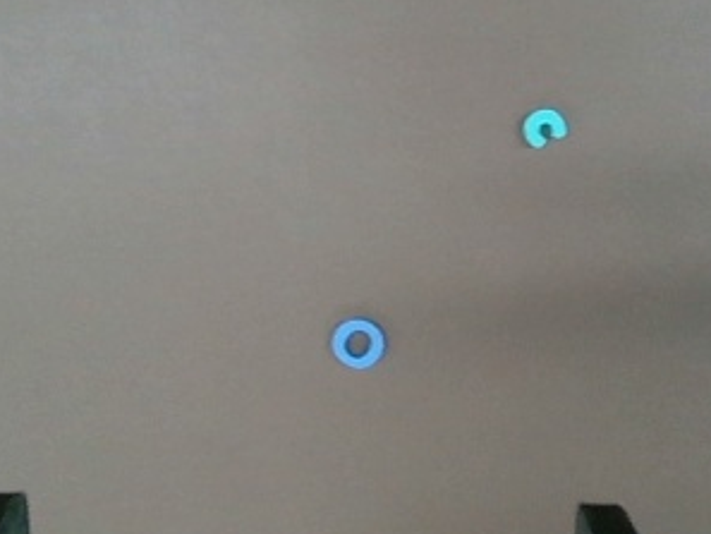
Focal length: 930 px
Question: How far is point x=190, y=240 from me, looking through this camera?
Answer: 60.7 cm.

Question: What is the depth value of point x=111, y=278?
Answer: 61.2 cm.

Question: Please tell me the depth of point x=635, y=422 as seen from the camera.
Answer: 62.2 cm.

Question: How far away from the viewer does point x=49, y=190 sit?
Answer: 60.3 cm.

Question: What's the depth to point x=65, y=353?
Answer: 62.1 cm.

Question: What's the camera depth reading for point x=463, y=166?
Answer: 59.6 cm.

